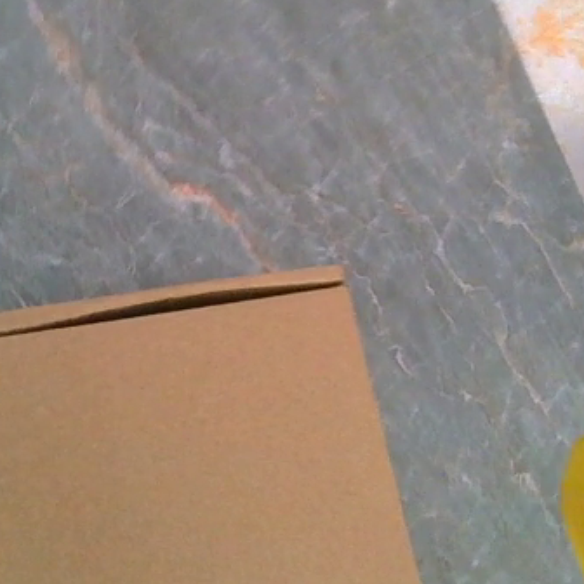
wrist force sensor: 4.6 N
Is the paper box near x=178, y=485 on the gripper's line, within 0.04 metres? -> nope
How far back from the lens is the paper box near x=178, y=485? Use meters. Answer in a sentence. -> It's 0.188 metres away.
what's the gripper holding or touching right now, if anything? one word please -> nothing
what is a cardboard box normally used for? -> it's normally used for storing, packing or shipping things.
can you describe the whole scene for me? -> a plain brown cardboard box sits at the lower left on a grey, marble-look surface with pale and pinkish veins. part of something yellow pokes in at the right edge. the top right corner shows a whitish area with orange patches.
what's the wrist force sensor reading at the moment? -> the wrist force sensor reads 4.6 N.
